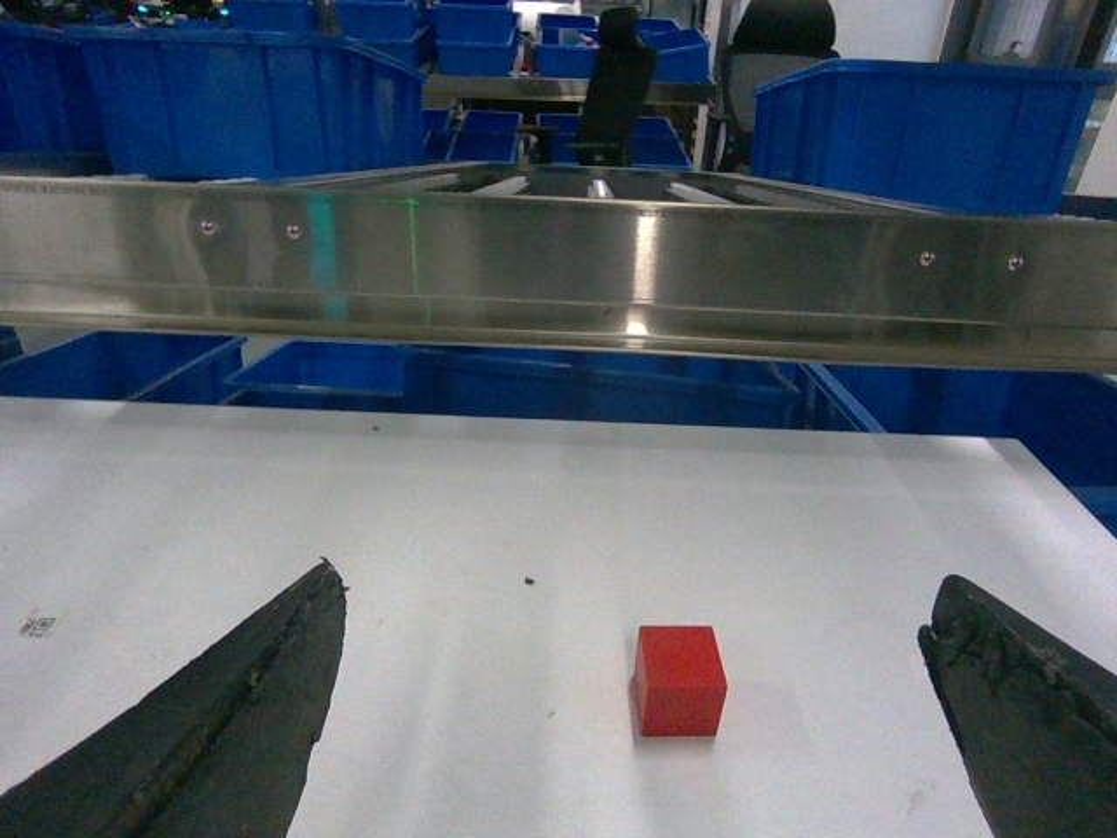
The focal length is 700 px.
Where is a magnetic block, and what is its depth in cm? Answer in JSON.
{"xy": [679, 678], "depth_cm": 30.3}
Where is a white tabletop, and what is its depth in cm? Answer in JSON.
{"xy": [438, 526], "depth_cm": 44.1}
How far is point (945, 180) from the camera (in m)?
0.916
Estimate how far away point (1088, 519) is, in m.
0.479
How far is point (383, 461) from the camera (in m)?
0.499
